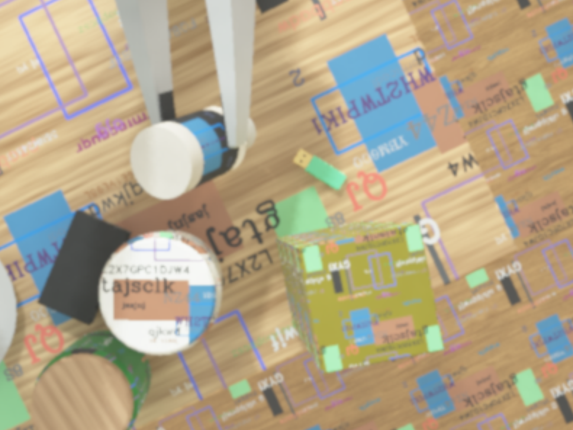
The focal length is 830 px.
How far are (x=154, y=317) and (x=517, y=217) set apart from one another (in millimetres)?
1202

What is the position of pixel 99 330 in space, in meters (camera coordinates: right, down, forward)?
(-0.154, 0.095, 0.670)

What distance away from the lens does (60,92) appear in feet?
2.19

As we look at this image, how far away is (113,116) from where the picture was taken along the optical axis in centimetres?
67.1

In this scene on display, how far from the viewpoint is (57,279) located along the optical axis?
25.39 inches

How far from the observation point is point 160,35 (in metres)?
0.59

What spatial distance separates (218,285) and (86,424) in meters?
0.13

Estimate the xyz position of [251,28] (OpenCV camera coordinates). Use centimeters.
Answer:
(-2.4, -12.5, 56.3)

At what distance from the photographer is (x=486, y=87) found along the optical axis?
162.5 cm

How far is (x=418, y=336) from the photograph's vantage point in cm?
46.6

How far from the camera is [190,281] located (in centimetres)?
55.2

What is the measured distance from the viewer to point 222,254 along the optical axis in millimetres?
677
